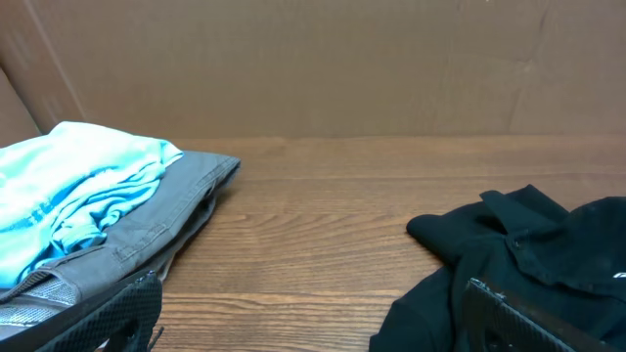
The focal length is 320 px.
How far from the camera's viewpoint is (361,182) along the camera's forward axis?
47.0 cm

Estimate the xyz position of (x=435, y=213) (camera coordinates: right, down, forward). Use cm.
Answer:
(15.3, 4.6, 40.2)

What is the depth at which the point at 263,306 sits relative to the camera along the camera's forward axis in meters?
0.287

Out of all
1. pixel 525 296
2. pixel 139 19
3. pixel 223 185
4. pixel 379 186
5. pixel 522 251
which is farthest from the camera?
pixel 139 19

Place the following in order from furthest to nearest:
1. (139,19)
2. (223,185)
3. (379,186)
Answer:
(139,19) → (379,186) → (223,185)

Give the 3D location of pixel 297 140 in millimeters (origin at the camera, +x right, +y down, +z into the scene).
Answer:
(-32, -70, 605)

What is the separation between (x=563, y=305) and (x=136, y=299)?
0.326m

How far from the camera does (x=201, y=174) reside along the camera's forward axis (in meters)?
0.367

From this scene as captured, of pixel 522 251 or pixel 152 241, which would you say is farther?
pixel 522 251

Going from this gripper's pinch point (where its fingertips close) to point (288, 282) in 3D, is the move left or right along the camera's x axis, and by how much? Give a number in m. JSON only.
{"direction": "left", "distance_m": 0.025}

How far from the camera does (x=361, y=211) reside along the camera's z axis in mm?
408

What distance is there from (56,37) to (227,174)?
418 millimetres

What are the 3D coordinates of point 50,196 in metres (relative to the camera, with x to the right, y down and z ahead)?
(-0.237, 0.017, 0.281)

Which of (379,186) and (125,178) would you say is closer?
(125,178)

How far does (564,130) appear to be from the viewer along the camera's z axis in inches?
23.89

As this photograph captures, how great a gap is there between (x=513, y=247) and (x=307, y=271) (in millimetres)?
207

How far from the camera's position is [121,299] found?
0.076 metres

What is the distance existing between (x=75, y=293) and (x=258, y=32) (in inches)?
17.57

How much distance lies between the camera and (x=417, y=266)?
1.072 feet

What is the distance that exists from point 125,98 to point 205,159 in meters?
0.309

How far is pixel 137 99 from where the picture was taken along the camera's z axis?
583mm

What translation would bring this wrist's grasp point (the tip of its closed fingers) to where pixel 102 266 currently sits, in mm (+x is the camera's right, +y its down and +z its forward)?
(-156, 32, 137)

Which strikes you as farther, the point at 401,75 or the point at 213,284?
the point at 401,75

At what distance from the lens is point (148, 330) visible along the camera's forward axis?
89 millimetres

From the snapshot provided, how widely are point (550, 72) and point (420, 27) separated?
0.824 ft

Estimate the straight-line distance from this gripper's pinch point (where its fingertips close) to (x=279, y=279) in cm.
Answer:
23.3

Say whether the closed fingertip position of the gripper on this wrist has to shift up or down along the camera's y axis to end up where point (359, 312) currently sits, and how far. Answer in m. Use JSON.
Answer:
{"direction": "down", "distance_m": 0.086}
